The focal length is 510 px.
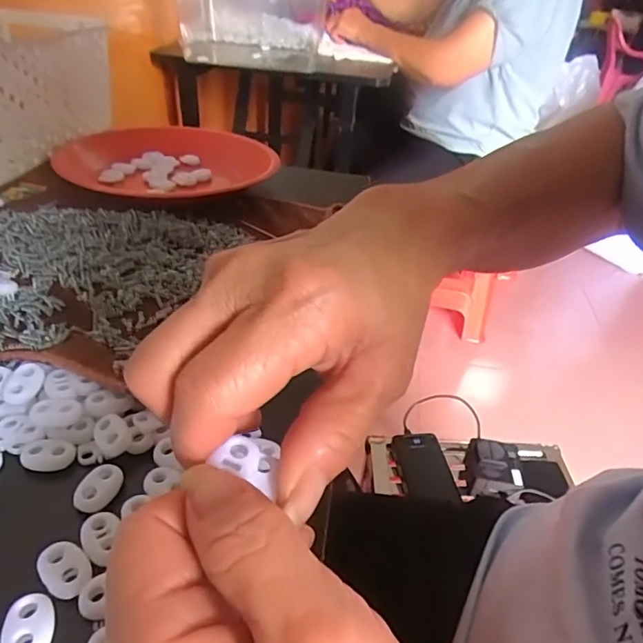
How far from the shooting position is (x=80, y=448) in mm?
236

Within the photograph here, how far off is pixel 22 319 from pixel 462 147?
48.58 inches

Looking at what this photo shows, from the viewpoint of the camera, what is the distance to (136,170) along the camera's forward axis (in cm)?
51.2

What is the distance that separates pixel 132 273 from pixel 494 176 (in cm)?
24.2

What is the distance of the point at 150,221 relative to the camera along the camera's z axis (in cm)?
39.8

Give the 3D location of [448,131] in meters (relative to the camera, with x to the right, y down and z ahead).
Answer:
(0.326, -0.489, 1.318)

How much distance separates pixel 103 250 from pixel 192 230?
0.216 feet

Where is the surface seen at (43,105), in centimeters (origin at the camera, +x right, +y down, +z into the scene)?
(-39.3, -30.6, 72.6)

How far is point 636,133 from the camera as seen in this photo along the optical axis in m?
0.283

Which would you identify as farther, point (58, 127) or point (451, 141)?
point (451, 141)

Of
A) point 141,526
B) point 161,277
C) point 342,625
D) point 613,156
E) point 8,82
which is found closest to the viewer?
point 342,625

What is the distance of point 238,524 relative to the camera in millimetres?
121

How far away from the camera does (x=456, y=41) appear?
1284mm

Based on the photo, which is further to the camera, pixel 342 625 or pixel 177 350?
pixel 177 350

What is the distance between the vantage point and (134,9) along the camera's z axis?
137.3cm

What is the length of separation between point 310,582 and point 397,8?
6.966 ft

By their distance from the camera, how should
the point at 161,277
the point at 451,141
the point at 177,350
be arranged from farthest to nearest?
the point at 451,141, the point at 161,277, the point at 177,350

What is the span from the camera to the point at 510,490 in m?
0.722

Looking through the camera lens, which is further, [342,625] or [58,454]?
[58,454]

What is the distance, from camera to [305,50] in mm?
1399

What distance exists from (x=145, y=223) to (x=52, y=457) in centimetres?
21.7

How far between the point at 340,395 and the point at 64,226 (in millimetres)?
316

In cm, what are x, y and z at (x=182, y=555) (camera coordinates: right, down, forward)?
(-3.5, 5.8, 12.8)
